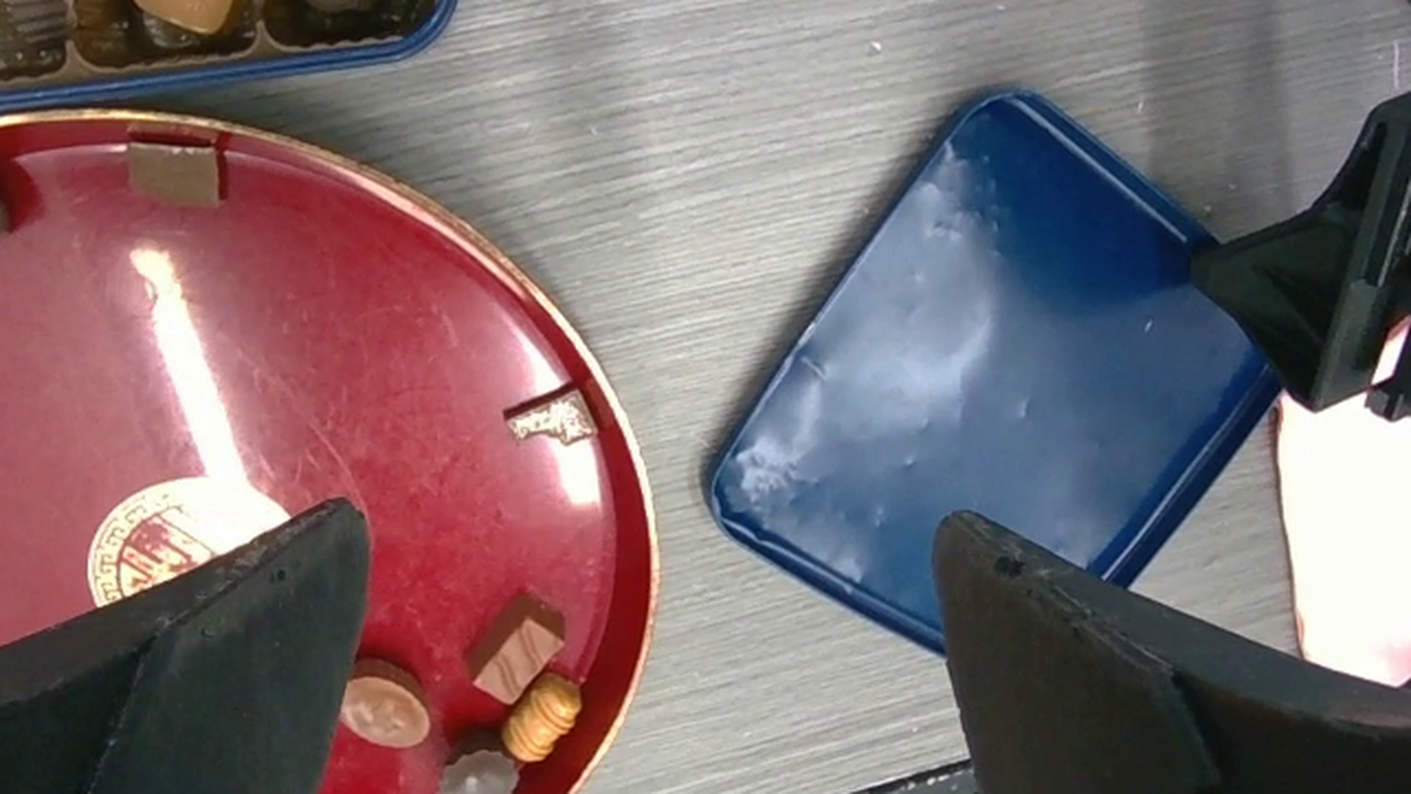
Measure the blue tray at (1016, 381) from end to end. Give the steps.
Real size ~ 19.2 cm
Opposite edges: (863, 613), (1160, 193)
Apparent size = sqrt((1160 - 863)**2 + (613 - 193)**2) = 514 px
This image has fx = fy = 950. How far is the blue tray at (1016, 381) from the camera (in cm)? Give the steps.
Distance from the camera = focal length * real size / apparent size = 950 * 19.2 / 514 = 35.5 cm
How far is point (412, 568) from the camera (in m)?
0.332
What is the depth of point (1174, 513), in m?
0.389
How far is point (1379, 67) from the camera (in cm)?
34.7
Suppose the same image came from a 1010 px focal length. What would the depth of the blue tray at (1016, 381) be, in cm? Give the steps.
Distance from the camera = focal length * real size / apparent size = 1010 * 19.2 / 514 = 37.7 cm
